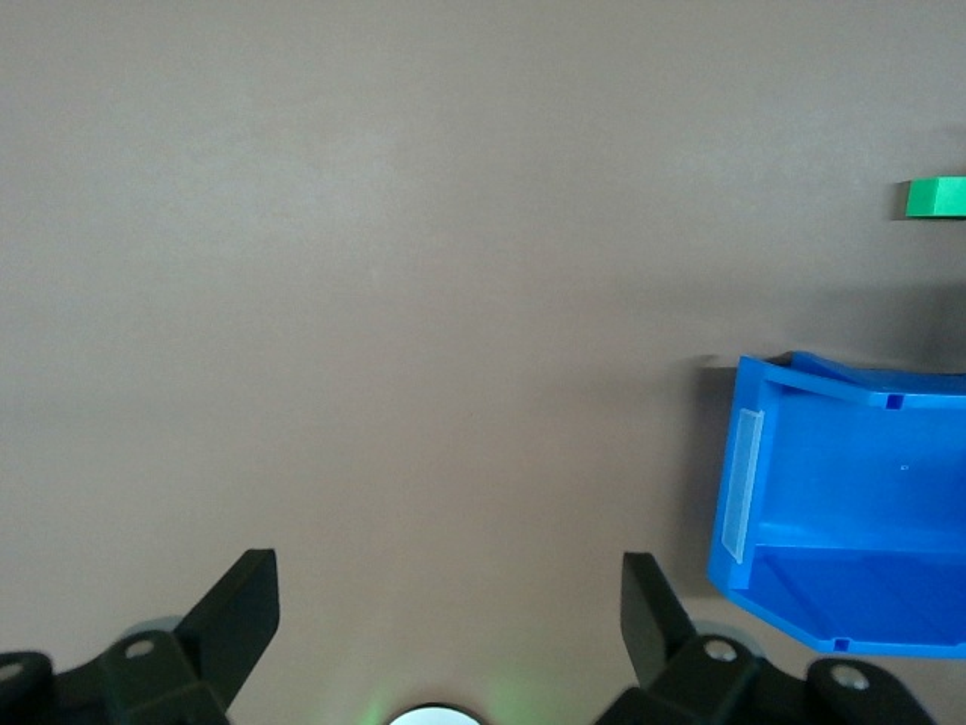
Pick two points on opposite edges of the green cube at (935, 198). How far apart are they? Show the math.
Real span ≈ 3.4 cm
Edge pixels: (935, 177), (935, 216)
Apparent span = 216 - 177 = 39 px
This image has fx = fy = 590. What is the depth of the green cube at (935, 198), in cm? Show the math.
Depth = focal length * real span / apparent span = 590 * 3.4 / 39 = 51.4 cm
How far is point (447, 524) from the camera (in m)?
0.642
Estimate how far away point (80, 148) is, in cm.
56.5
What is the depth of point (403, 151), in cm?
55.8
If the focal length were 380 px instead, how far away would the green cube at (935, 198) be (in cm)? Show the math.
Depth = focal length * real span / apparent span = 380 * 3.4 / 39 = 33.1 cm
